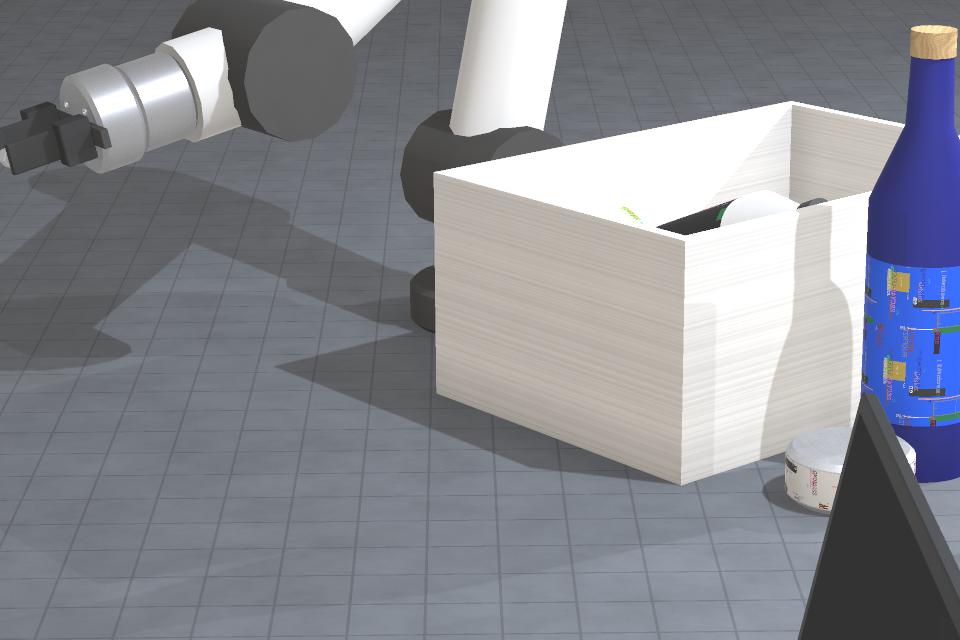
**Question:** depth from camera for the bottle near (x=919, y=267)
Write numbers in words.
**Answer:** one hundred sixty-two centimetres

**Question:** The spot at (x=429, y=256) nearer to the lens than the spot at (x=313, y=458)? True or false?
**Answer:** false

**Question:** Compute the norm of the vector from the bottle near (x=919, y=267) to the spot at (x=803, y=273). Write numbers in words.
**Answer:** ten centimetres

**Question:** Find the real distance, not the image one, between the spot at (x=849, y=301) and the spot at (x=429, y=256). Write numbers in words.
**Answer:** fifty-eight centimetres

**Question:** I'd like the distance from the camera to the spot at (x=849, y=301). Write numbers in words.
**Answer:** one hundred seventy-three centimetres

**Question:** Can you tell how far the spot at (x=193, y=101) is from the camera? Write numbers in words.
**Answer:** one hundred seventy-six centimetres

